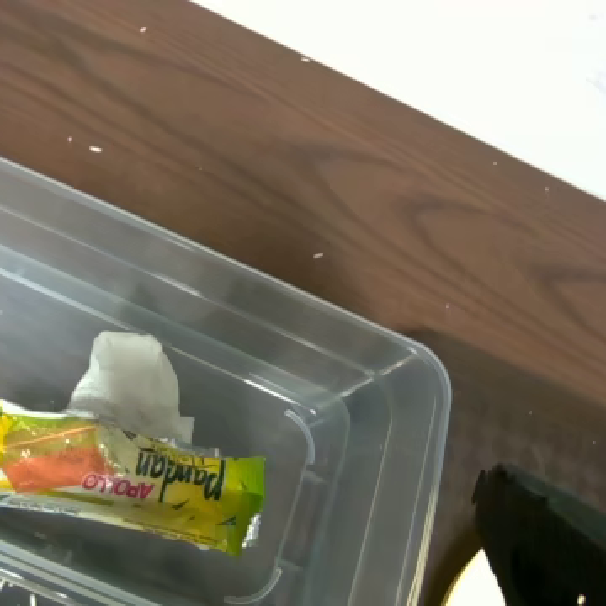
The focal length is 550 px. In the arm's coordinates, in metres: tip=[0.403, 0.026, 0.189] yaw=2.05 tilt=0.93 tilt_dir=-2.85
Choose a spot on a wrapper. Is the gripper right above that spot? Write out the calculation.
Wrapper: at (56, 462)
Where the gripper would land: (127, 540)
Error right in the picture ≈ -0.037 m
Error up in the picture ≈ 0.031 m
Picture right, in the arm's axes = (cos(yaw), sin(yaw)) = (cos(2.05), sin(2.05)) = (-0.461, 0.887)
Picture up, in the arm's axes = (-sin(yaw), cos(yaw)) = (-0.887, -0.461)
Move = error right × picture right + error up × picture up = -0.037 × (-0.461, 0.887) + 0.031 × (-0.887, -0.461) = (-0.010, -0.047) m
Target = tip + move = (0.403, 0.026) + (-0.010, -0.047) = (0.393, -0.021) m
Length of the move = √((-0.010)² + (-0.047)²) = 0.048 m
Lined up (within 0.02 m)? 0.048 ≥ 0.02, so no
